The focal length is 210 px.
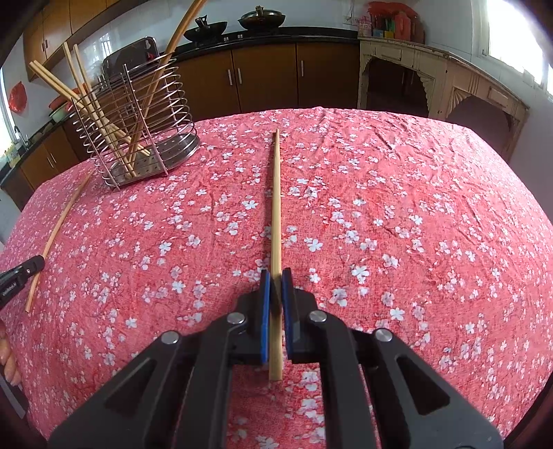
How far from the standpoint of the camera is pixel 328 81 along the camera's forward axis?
3.598ft

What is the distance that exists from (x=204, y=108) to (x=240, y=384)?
1435 mm

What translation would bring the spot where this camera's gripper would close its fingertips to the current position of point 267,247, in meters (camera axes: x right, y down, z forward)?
(-0.007, -0.021, 0.017)

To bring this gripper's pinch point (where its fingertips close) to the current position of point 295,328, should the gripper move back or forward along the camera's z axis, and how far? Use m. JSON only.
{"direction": "back", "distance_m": 0.060}

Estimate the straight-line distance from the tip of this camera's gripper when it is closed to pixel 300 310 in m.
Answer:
0.049

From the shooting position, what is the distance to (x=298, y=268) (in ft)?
0.440

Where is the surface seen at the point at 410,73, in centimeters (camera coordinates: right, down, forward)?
(91.5, -103.4, 93.8)

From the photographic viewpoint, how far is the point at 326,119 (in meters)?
0.281

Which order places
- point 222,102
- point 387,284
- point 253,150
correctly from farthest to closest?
1. point 222,102
2. point 253,150
3. point 387,284

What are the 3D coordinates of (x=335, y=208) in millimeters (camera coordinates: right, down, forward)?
(48, -14, 166)

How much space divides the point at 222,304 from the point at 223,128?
0.252m

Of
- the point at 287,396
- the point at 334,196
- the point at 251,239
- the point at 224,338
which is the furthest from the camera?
the point at 334,196

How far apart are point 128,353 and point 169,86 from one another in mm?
1423

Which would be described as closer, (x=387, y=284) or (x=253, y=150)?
(x=387, y=284)

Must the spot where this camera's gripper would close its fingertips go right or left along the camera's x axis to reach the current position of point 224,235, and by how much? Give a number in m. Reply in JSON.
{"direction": "left", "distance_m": 0.039}

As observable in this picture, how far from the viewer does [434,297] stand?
10.8cm

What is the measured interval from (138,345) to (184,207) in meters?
0.125

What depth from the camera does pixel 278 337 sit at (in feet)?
0.326

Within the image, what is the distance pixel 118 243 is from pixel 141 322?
0.286 feet

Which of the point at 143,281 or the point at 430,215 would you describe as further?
the point at 430,215

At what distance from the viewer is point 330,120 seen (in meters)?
0.282

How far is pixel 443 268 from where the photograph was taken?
0.394 feet

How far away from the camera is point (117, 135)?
187mm

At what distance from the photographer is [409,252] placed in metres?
0.133

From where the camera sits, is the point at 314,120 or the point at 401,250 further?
the point at 314,120

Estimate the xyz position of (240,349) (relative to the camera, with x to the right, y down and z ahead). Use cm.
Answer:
(-1.2, 4.2, 6.3)

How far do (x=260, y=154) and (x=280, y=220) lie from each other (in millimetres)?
103
